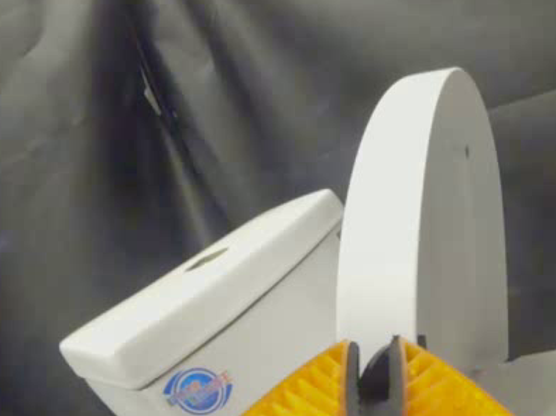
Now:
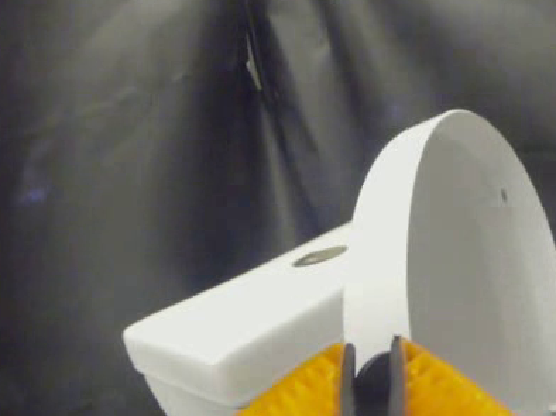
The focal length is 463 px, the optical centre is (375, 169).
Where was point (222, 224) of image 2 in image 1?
[140, 244]
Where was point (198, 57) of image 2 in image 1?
[93, 95]
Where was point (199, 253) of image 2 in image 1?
[122, 273]
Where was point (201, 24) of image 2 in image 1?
[91, 64]
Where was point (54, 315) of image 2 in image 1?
[20, 349]
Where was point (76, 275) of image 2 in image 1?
[30, 311]
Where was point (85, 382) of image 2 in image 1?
[61, 406]
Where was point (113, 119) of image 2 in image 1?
[30, 166]
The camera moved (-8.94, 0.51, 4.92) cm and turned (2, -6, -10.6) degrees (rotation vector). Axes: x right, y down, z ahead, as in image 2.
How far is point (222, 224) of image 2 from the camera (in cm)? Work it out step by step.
In image 1: (140, 244)
Lens distortion: too large to triangulate
Depth by eye ≈ 64.8 cm
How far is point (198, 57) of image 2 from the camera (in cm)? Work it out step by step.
In image 1: (93, 95)
Lens distortion: too large to triangulate
Depth by eye ≈ 65.3 cm
